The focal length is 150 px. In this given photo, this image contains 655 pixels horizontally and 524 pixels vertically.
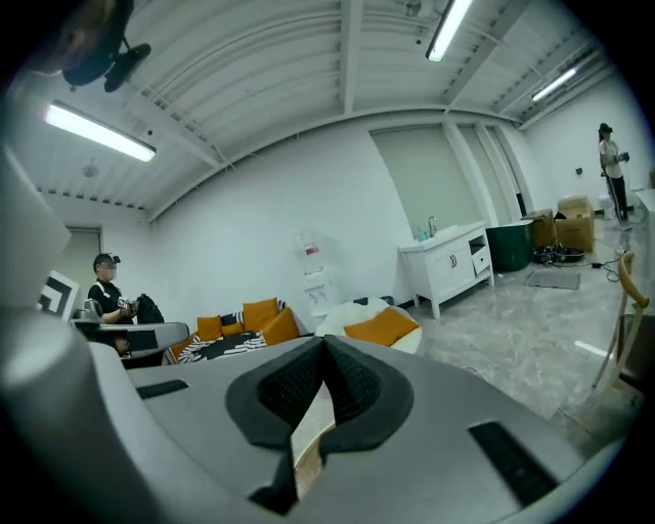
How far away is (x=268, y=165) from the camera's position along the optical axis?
1865 mm

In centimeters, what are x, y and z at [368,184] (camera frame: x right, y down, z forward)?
(54.7, -93.3, 179.9)

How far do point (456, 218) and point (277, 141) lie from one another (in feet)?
9.221

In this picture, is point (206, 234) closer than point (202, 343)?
No

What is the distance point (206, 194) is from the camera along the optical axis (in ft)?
6.341

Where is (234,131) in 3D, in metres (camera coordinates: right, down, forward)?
(-1.152, -1.627, 1.472)

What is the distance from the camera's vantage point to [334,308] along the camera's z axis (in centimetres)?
145.6

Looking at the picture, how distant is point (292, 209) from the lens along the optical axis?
186.2cm

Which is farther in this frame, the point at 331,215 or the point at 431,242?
the point at 331,215

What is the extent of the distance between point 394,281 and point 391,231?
2.033ft

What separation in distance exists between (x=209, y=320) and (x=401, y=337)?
2396 mm

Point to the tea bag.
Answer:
(312,428)

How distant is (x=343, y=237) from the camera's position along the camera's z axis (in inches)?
72.25

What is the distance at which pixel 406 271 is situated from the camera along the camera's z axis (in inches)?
70.41

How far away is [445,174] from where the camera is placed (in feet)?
5.961

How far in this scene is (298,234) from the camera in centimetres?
161.2

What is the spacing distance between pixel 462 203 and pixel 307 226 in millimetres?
2317

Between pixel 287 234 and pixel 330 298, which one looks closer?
pixel 330 298
